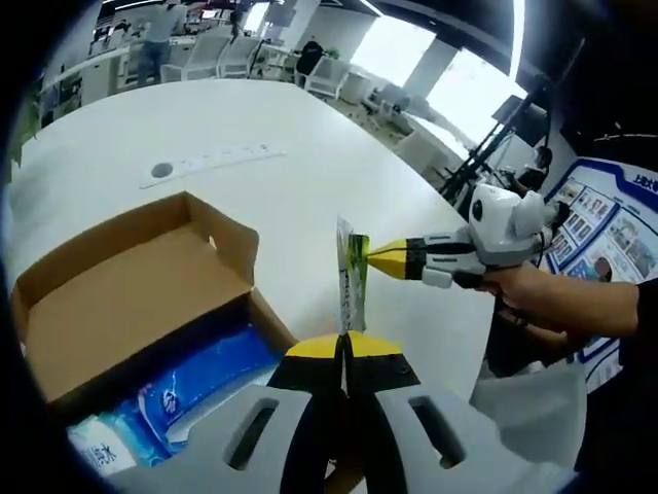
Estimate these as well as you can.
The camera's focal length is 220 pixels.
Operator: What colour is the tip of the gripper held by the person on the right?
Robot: The tip is yellow.
Operator: distance camera pixel (484,83)
Robot: 291.4 cm
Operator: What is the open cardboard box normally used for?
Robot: Holding or shipping items
Operator: In three-dimensional space, how far apart are pixel (410,147) and the round white table @ (309,175)?
Robot: 205.6 cm
Operator: How far off is the white power strip @ (211,163) from whoever took this picture?
Robot: 31.2 cm
Operator: How far apart, point to point, are pixel (304,165) and the white power strip @ (211,163)?
Robot: 18.6 cm
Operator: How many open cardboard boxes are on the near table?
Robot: There is one open cardboard box.
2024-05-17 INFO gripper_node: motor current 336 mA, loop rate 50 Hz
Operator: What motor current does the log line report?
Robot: 336 mA
